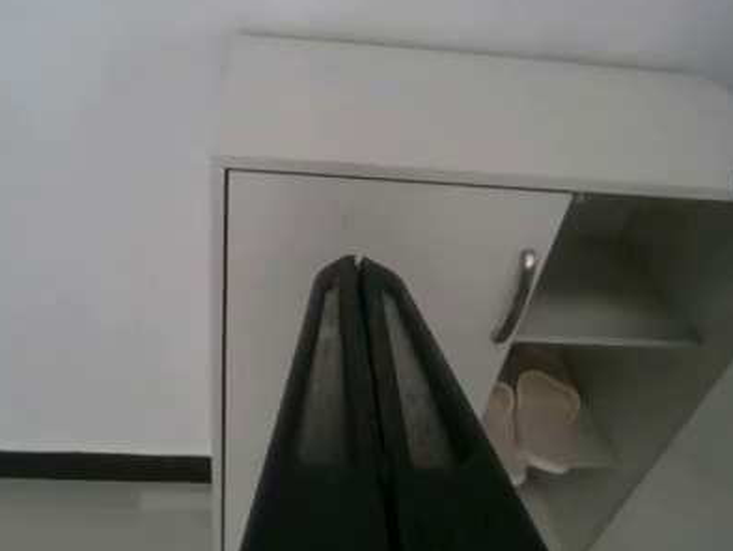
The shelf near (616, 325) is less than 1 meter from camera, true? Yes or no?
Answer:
yes
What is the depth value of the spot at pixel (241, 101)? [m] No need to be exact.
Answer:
0.35 meters
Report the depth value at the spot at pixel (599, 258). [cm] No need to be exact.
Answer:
59 centimeters
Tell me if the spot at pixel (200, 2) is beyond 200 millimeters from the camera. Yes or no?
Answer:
yes
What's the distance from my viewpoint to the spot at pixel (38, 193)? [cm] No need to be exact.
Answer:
52 centimeters
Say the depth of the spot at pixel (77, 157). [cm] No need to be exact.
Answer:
50 centimeters
